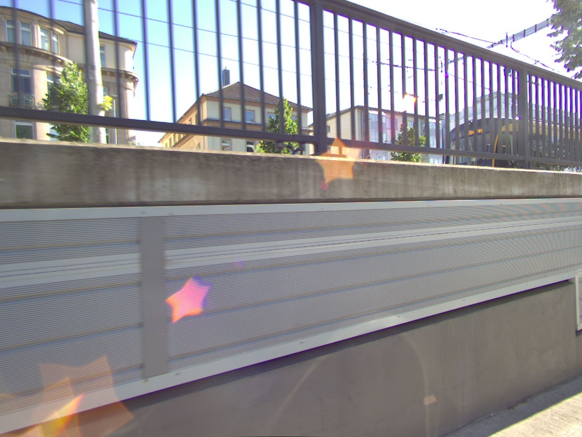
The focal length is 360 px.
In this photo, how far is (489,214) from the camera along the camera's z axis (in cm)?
290

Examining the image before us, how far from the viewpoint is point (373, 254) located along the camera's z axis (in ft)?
7.32

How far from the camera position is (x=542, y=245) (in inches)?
131

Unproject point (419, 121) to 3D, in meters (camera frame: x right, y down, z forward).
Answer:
(0.98, -0.71, 2.76)

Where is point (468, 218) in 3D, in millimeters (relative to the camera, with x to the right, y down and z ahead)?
(1340, 1, 2745)

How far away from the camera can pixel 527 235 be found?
10.5 ft

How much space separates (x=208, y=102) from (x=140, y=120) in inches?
14.0

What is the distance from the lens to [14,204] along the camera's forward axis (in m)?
1.25

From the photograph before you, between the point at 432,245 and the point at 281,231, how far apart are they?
1221 millimetres

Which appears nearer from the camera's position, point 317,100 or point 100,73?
point 100,73

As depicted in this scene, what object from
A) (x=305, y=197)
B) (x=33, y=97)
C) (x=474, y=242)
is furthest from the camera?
(x=474, y=242)

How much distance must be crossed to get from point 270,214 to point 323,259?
40 cm

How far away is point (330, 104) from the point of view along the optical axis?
7.71ft

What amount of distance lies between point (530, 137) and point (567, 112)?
2.65 ft

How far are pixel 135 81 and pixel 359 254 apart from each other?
4.95 feet

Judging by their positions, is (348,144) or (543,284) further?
(543,284)

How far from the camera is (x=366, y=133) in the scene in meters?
2.39

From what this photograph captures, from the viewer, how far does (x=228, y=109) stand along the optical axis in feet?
6.18

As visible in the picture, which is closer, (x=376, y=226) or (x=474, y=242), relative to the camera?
(x=376, y=226)

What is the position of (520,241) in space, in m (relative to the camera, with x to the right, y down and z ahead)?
(1.97, 0.19, 3.14)

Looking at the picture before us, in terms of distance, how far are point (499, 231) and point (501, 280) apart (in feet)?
1.27

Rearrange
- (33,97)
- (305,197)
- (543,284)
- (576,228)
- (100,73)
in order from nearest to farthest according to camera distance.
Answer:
1. (33,97)
2. (100,73)
3. (305,197)
4. (543,284)
5. (576,228)

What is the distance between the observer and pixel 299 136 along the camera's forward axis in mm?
2153
